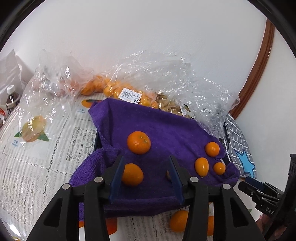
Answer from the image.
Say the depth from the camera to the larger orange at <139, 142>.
It's roughly 7 in from the lens.
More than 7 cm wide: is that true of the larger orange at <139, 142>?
no
